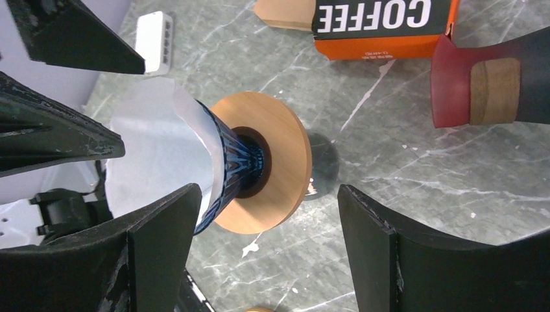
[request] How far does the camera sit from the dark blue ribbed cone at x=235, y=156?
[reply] 18.7 cm
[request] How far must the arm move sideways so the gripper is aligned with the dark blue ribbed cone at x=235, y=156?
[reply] left 2.4 cm
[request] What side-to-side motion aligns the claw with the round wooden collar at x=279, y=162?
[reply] right 0.5 cm
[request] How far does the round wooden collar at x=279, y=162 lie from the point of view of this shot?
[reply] 22.2 cm
